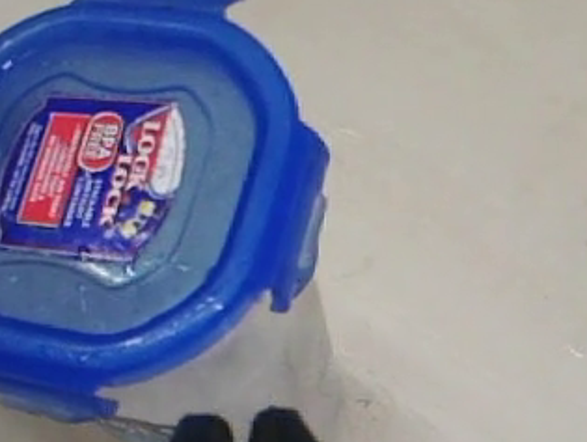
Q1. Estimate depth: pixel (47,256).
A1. 15.1 centimeters

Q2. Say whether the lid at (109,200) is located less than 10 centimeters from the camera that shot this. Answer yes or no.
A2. no

